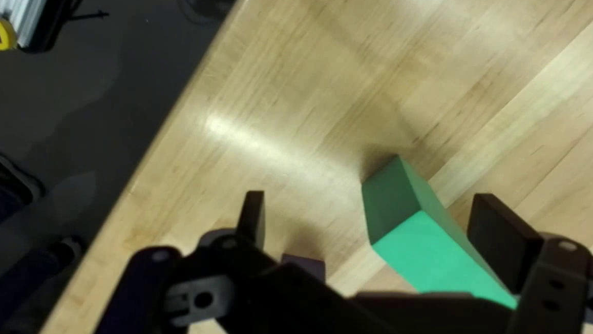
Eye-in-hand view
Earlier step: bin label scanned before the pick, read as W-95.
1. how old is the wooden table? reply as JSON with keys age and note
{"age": null, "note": "can't tell the table's age from a photo"}
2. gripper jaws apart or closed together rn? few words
apart, open
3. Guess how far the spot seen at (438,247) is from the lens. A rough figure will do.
21 cm
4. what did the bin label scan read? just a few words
It read W-95
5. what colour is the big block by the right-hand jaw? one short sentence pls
The block is green.
